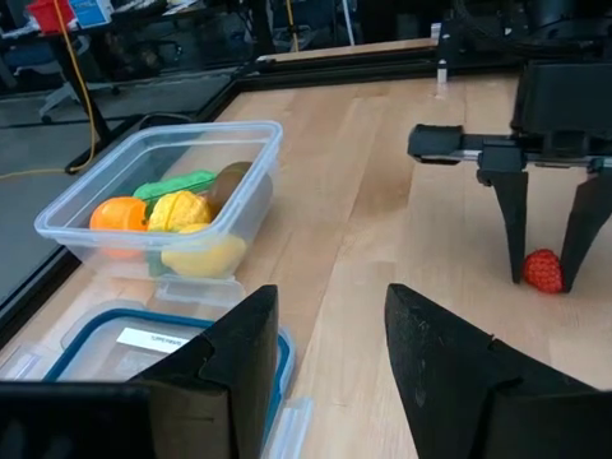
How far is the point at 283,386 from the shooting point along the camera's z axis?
237mm

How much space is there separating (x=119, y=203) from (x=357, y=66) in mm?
407

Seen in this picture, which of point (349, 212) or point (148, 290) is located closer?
point (148, 290)

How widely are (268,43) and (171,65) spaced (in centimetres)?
180.3

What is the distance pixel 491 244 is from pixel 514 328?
0.08m

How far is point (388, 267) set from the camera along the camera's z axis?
0.31m

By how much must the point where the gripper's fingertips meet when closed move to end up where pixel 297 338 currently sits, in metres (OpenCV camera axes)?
(-0.013, 0.051, 0.160)

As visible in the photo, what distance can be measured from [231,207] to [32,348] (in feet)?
0.61

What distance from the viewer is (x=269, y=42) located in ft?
7.00

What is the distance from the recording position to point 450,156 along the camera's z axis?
268 mm

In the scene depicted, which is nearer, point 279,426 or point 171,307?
point 279,426

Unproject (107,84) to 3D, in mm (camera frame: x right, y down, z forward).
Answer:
(-1739, -1267, 3567)

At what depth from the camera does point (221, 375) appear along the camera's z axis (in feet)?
0.20

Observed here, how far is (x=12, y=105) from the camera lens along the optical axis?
3788mm

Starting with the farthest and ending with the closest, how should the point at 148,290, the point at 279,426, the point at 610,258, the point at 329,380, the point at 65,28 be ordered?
the point at 65,28, the point at 148,290, the point at 610,258, the point at 329,380, the point at 279,426

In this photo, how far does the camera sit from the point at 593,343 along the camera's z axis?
23.1 centimetres

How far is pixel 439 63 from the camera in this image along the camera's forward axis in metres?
0.54

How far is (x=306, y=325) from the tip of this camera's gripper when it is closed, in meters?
0.17

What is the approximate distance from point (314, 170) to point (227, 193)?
117 millimetres

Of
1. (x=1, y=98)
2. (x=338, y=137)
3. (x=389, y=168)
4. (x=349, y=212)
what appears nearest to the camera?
(x=349, y=212)

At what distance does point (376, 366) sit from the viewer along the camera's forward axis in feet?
0.80

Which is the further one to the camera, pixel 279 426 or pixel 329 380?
pixel 329 380

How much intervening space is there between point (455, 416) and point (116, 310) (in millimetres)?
295

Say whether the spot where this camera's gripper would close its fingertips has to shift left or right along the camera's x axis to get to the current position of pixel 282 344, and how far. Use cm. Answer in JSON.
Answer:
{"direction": "left", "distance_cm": 2.3}

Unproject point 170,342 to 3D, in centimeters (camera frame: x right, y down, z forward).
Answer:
(-9.2, 7.6, 27.5)

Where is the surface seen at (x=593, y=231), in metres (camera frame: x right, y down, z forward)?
(0.171, 0.001, 0.248)

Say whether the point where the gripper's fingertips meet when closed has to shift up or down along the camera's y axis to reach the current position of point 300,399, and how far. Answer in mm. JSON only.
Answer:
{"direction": "down", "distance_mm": 77}
